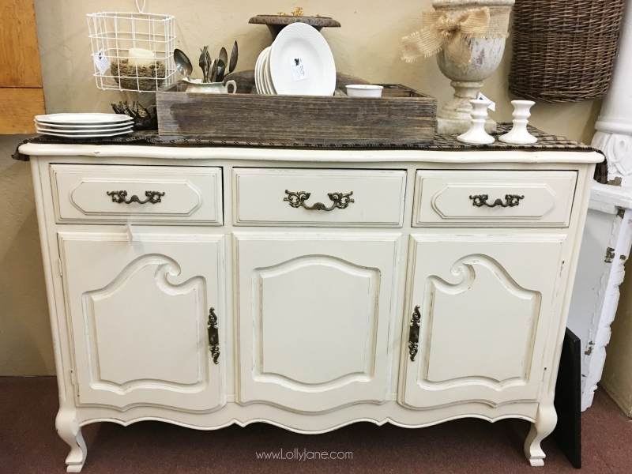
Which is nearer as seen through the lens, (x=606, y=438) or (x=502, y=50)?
(x=502, y=50)

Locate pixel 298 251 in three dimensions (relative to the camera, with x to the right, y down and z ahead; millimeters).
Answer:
(-44, 36, 1287)

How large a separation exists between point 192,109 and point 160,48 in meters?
0.51

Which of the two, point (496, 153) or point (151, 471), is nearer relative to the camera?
point (496, 153)

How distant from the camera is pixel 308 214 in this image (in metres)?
1.26

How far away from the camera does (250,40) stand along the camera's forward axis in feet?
5.28

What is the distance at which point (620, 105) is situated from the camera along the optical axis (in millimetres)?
1616

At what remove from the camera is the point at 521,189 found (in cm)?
127

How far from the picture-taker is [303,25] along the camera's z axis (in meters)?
1.41

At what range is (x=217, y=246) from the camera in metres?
1.28

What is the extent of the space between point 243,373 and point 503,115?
1176mm

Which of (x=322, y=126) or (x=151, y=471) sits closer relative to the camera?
(x=322, y=126)

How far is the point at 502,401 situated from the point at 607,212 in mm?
679

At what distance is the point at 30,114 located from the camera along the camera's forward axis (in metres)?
1.55

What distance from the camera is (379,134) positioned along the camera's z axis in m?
1.26

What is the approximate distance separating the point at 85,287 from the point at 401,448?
1.05m

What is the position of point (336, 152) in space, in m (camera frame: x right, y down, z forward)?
(0.05, -0.20, 1.21)

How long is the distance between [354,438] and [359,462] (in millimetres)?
99

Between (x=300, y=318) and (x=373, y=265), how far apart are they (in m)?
0.24

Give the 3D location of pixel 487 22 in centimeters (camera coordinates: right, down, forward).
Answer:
(42, -53, 128)

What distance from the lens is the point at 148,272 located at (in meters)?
1.29
